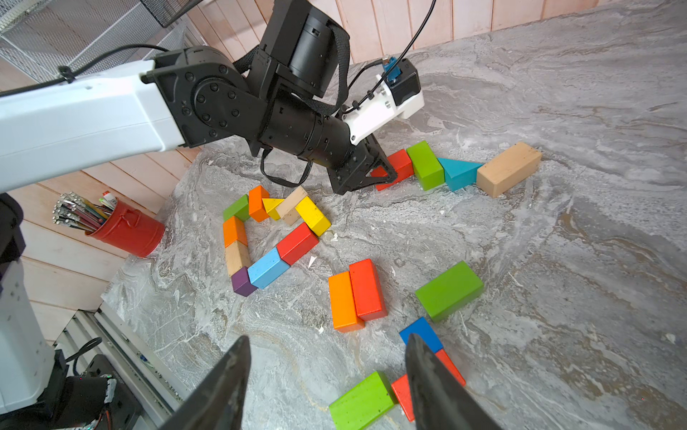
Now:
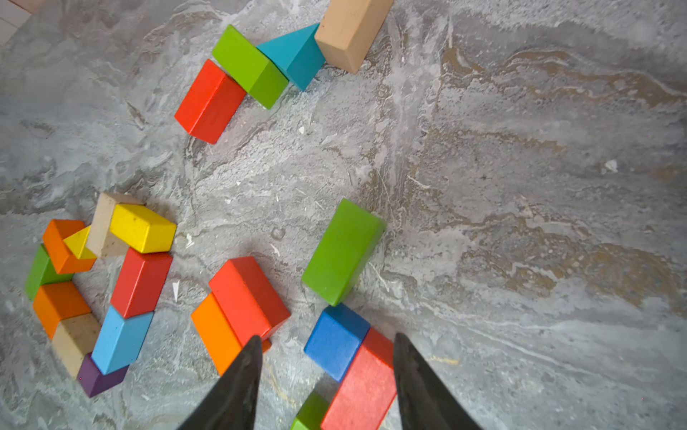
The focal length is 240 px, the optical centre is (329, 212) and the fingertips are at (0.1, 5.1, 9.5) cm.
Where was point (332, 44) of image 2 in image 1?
[488, 178]
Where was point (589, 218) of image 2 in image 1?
[643, 364]
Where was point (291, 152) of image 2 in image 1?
[429, 221]
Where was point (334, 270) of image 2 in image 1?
[435, 302]
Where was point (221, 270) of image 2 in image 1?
[357, 263]
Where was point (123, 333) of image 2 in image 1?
[275, 266]
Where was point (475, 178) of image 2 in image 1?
[559, 297]
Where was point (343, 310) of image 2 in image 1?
[427, 330]
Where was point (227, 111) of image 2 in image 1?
[397, 179]
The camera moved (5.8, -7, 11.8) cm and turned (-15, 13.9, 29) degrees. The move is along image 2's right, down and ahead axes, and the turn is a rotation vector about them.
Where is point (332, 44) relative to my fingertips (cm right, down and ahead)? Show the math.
In image 1: (488, 178)
Lens distortion: small
With the camera's turn undone = (488, 178) rotated by (15, -13.9, -29) degrees = (379, 59)
Disparity in x = 379 - 332 = 47 px
Pixels from centre = 379 - 329 = 50 px
Depth = (focal length · move right - pixels from centre · move ahead) / disparity = (240 · 5.8 - 50 · 11.8) / 47 = (1392 - 590) / 47 = 802 / 47 = 17.1 cm
Right of the camera ≈ 0.2 cm
Down from the camera ≈ -11.2 cm
Offset = (right, down, depth) - fingertips = (0.2, -11.2, 17.1) - (0.1, 5.1, 9.5) = (0.1, -16.3, 7.6) cm
Would closing now pinch that exact spot? no
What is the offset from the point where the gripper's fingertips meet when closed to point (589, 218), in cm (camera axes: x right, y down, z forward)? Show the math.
In image 1: (643, 364)
Lens distortion: small
With the camera's turn undone = (643, 364) rotated by (15, -13.9, -29) degrees = (525, 156)
Disparity in x = 525 - 589 = -64 px
Pixels from centre = 525 - 329 = 196 px
Depth = (focal length · move right - pixels from centre · move ahead) / disparity = (240 · 5.8 - 196 · 11.8) / (-64) = (1392 - 2312.8) / (-64) = -920.8 / (-64) = 14.4 cm
Right of the camera = (x - centre x) · depth / focal length = (589 - 329) · 14.4 / 240 = 15.6 cm
Down from the camera = (y - centre y) · depth / focal length = (218 - 212) · 14.4 / 240 = 0.4 cm
Offset = (right, down, depth) - fingertips = (15.6, 0.4, 14.4) - (0.1, 5.1, 9.5) = (15.5, -4.7, 4.9) cm
Would closing now pinch that exact spot? no
